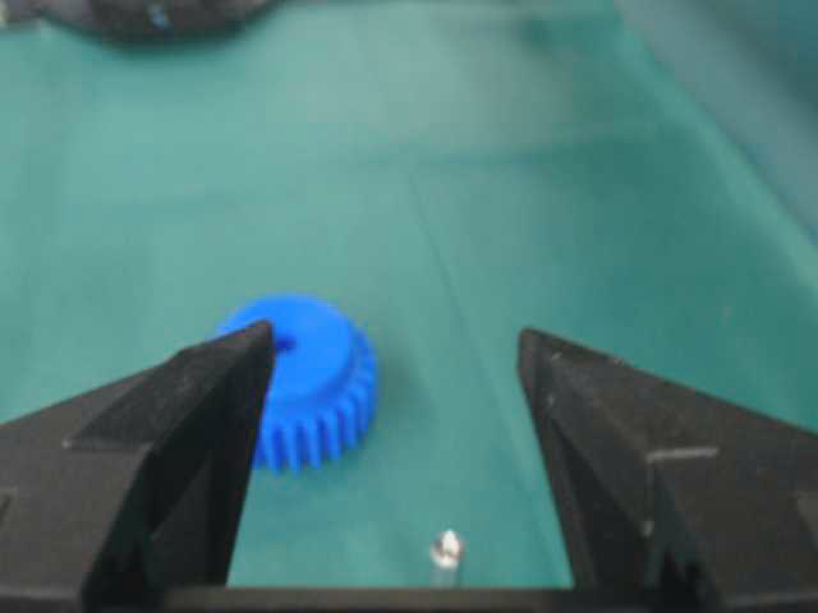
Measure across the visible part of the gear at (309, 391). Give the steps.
Actual size ≈ 7.8 cm
Opposite edges: (284, 295), (328, 459)
Apparent size = √((328 - 284)² + (459 - 295)²) = 170 px
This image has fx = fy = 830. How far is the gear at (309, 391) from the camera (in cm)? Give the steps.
Distance from the camera = focal length × actual size / apparent size = 830 × 7.8 / 170 = 38.1 cm
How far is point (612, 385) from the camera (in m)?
0.12
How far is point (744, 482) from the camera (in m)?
0.09
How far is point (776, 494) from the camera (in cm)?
8.6
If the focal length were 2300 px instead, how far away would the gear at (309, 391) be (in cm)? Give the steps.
Distance from the camera = focal length × actual size / apparent size = 2300 × 7.8 / 170 = 105.5 cm
